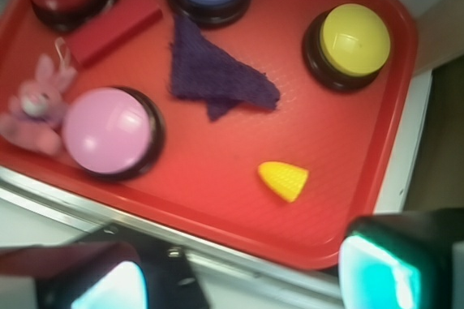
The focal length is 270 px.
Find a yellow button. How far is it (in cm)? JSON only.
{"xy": [354, 40], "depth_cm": 23.6}
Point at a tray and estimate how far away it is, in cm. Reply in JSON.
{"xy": [244, 223], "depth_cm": 25.4}
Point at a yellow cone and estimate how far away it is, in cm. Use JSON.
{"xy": [283, 181], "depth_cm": 23.4}
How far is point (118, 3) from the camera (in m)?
0.240
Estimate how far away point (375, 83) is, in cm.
27.6
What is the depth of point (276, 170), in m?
0.239
